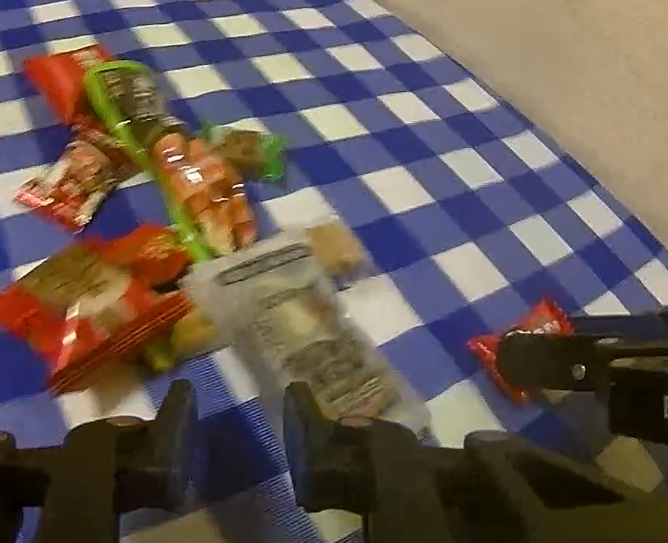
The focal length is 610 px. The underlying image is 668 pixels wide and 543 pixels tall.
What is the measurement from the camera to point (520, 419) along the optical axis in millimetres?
219

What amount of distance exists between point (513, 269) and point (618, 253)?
0.260 ft

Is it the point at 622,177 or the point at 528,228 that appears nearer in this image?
the point at 528,228

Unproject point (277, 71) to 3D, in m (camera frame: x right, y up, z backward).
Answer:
(-0.031, 0.115, -0.336)

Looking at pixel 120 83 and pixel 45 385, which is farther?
pixel 120 83

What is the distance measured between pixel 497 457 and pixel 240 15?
0.355 metres

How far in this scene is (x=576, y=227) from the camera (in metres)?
0.309

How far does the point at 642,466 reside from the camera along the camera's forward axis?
8.57 inches

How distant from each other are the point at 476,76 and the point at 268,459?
1.010ft

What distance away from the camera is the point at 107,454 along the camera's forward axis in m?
0.088

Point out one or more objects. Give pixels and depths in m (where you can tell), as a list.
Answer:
- green-edged packet [170,155]: 0.222 m
- clear snack packet [309,343]

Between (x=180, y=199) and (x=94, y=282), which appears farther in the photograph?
(x=180, y=199)

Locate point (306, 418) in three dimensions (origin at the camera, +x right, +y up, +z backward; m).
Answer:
(-0.005, -0.029, -0.118)

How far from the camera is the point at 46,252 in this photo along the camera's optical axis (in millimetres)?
213

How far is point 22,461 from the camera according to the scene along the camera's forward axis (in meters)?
0.084

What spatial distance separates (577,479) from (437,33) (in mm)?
386

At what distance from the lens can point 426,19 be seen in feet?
1.360

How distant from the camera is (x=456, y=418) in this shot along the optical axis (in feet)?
0.699
